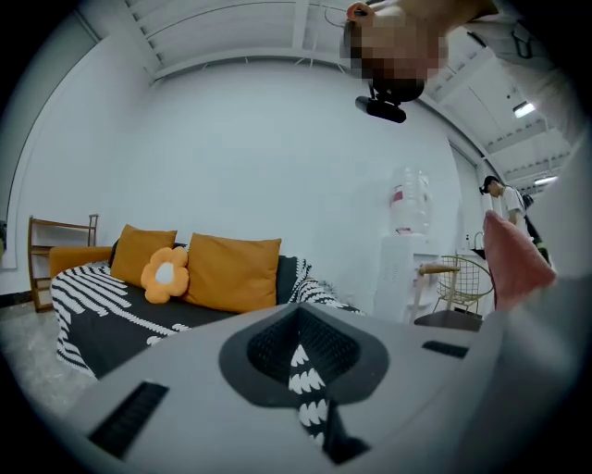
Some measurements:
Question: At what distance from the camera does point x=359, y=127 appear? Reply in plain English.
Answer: I'd estimate 93.5 centimetres.

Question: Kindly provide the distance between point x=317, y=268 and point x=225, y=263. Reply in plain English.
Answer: I get 52.8 centimetres.

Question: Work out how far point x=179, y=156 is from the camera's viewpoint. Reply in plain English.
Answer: Roughly 80.9 centimetres.

